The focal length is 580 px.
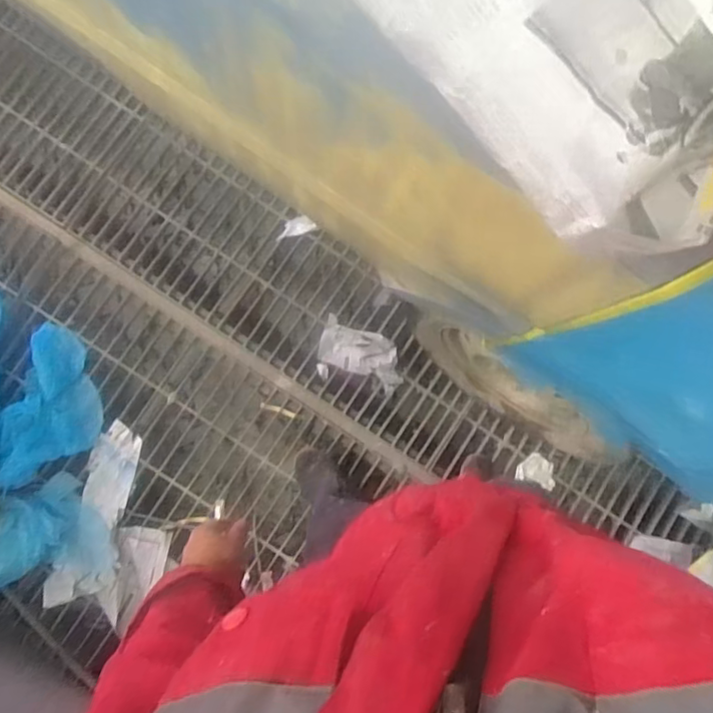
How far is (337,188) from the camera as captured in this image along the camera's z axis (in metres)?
0.801

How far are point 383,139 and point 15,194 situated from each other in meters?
1.324

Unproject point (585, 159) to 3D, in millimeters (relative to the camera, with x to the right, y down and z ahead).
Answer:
(132, -114, 336)

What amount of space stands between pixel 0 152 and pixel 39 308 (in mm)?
421

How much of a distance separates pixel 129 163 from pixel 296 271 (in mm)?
523

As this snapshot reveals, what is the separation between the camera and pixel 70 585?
4.727 ft

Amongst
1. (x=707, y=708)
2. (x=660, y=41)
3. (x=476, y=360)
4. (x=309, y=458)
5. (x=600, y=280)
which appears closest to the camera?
(x=707, y=708)

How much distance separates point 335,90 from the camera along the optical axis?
1.839ft

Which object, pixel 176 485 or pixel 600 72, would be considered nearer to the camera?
pixel 600 72

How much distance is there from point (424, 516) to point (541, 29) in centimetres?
34.3

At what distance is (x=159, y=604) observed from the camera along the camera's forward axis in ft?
1.991

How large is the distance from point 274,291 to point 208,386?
12.25 inches

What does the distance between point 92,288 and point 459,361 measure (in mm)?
995

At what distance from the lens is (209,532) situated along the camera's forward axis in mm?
772

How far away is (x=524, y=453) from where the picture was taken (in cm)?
156.2

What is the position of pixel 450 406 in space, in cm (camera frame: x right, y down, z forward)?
(25.1, 13.3, 155.6)

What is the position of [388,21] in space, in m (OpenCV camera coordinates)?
(0.020, -0.211, 0.366)

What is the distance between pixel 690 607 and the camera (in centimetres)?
25.2

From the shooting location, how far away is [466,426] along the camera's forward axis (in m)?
1.562

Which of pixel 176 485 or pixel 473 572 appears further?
pixel 176 485

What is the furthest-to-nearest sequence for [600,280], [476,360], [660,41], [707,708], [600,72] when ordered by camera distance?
[476,360]
[600,280]
[600,72]
[660,41]
[707,708]

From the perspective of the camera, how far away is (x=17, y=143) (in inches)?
60.62

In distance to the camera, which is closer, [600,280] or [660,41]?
[660,41]
